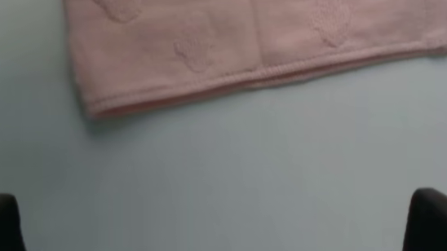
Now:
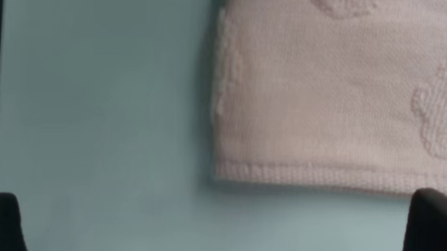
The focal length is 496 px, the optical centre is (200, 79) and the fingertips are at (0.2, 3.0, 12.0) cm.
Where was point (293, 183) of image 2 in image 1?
[124, 104]
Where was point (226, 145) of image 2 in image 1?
[85, 97]
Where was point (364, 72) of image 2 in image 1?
[146, 43]
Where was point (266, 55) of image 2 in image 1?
[93, 49]
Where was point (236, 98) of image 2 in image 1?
[83, 73]
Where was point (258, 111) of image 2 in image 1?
[95, 75]
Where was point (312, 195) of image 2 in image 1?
[148, 119]
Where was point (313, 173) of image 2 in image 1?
[134, 97]
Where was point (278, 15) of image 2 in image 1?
[94, 30]
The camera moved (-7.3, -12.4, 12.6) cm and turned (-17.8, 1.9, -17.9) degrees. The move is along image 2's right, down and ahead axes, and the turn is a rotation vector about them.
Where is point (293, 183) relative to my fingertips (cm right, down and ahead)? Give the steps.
In image 1: (124, 104)
Lens distortion: small
With the camera's turn undone = (124, 104) rotated by (17.8, -1.9, 17.9) degrees = (124, -80)
Shift in y = -80 − 183 = -263 px
Pixels from centre = -80 − 79 = -159 px
Depth = (focal length × move down − pixels from centre × move ahead) ÷ shift = (496 × (-12.4) − (-159) × 12.6) ÷ (-263) = (-6150.4 − (-2003.4)) ÷ (-263) = -4147 ÷ (-263) = 15.8 cm
Right of the camera = (x − centre x) × depth ÷ focal length = (293 − 200) × 15.8 ÷ 496 = 3.0 cm
Down from the camera = (y − centre y) × depth ÷ focal length = (183 − 79) × 15.8 ÷ 496 = 3.3 cm
Offset = (right, down, depth) − fingertips = (3.0, 3.3, 15.8) − (0.2, 3.0, 12.0) = (2.8, 0.3, 3.8) cm
Between the fingers? no
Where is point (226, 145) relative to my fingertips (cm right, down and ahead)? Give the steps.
In image 1: (85, 97)
Lens distortion: small
With the camera's turn undone = (85, 97) rotated by (17.8, -1.9, 17.9) degrees = (86, -101)
Shift in y = -101 − 145 = -246 px
Pixels from centre = -101 − 79 = -180 px
Depth = (focal length × move down − pixels from centre × move ahead) ÷ shift = (496 × (-12.4) − (-180) × 12.6) ÷ (-246) = (-6150.4 − (-2268)) ÷ (-246) = -3882.4 ÷ (-246) = 15.8 cm
Right of the camera = (x − centre x) × depth ÷ focal length = (226 − 200) × 15.8 ÷ 496 = 0.8 cm
Down from the camera = (y − centre y) × depth ÷ focal length = (145 − 79) × 15.8 ÷ 496 = 2.1 cm
Offset = (right, down, depth) − fingertips = (0.8, 2.1, 15.8) − (0.2, 3.0, 12.0) = (0.6, -0.9, 3.8) cm
Between the fingers? no
